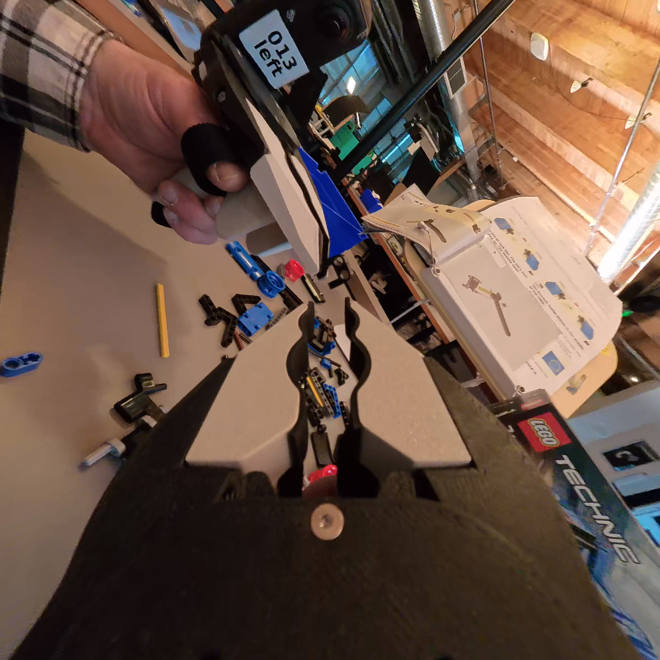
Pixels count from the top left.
which of the surface at (562, 428) and the surface at (551, 4) does the camera see from farther away
surface at (551, 4)
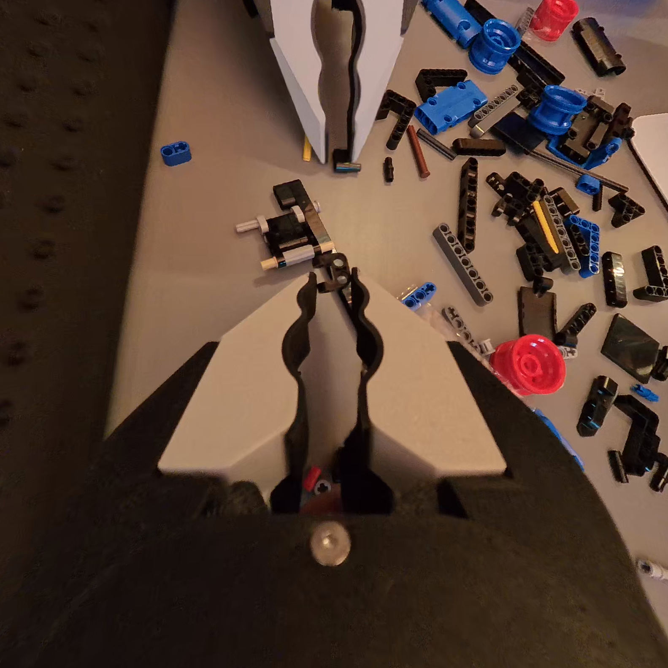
which of the surface at (306, 380) and the surface at (60, 352) does the camera see from farther away
surface at (306, 380)
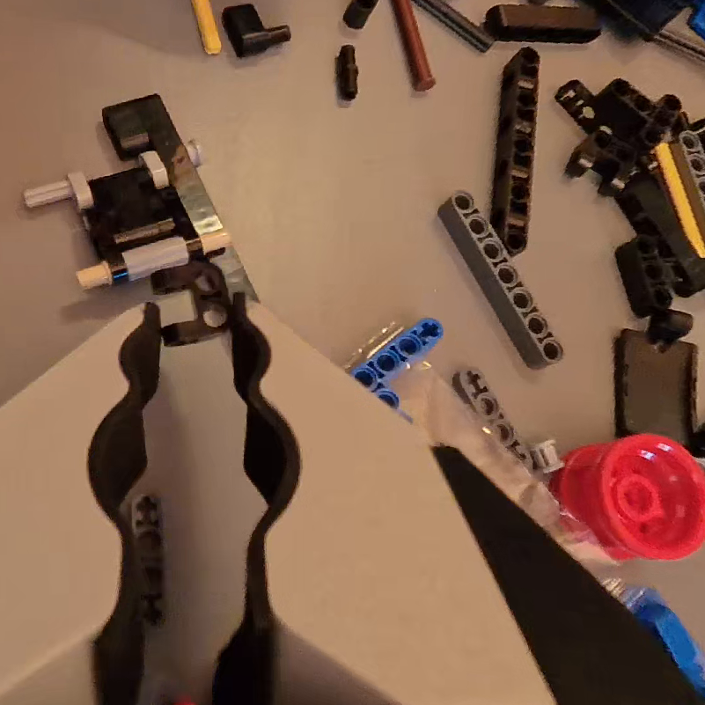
which of the surface at (392, 682) and the surface at (473, 10) does the camera see from farther away
surface at (473, 10)
